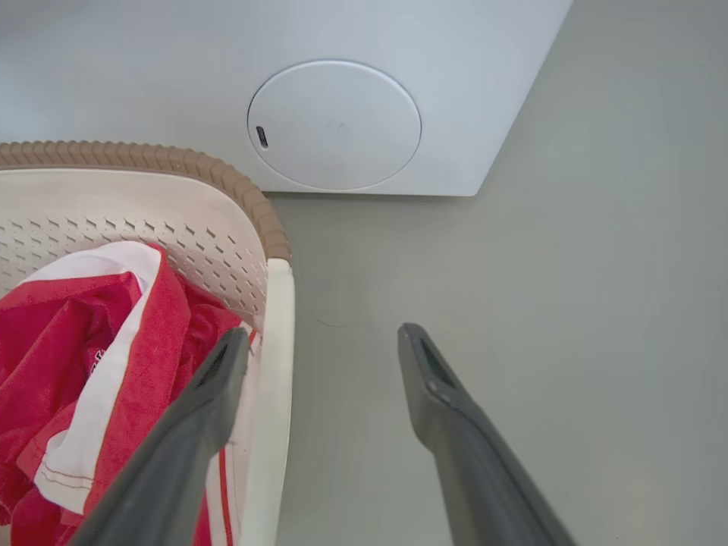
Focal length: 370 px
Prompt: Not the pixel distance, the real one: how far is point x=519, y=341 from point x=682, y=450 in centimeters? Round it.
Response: 11

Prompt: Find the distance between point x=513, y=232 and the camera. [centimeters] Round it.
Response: 28

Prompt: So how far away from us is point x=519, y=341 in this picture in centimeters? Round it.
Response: 26

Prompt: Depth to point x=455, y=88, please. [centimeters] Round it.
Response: 18

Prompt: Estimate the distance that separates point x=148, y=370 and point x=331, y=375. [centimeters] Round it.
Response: 12

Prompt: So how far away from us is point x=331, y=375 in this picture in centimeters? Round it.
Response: 25

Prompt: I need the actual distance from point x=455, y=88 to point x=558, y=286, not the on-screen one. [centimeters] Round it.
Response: 16

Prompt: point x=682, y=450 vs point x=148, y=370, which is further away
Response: point x=682, y=450

